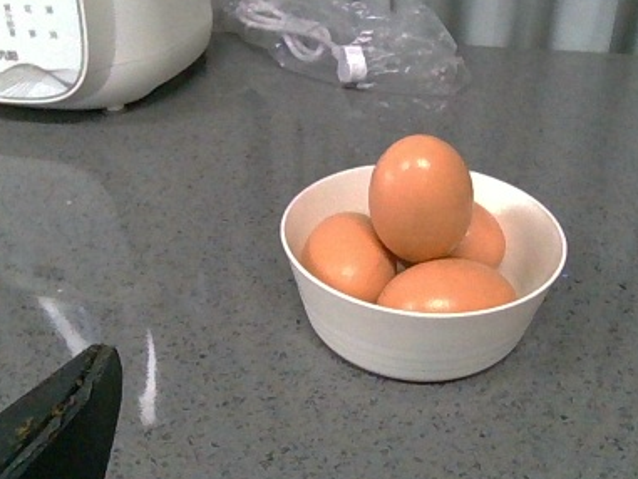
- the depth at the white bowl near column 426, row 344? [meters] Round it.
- 0.24 meters
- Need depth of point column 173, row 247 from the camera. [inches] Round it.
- 14 inches
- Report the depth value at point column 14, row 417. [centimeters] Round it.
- 8 centimeters
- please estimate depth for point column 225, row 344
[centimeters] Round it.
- 28 centimeters
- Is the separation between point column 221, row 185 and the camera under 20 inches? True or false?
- True
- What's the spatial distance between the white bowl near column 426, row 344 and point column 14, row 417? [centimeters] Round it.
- 18 centimeters
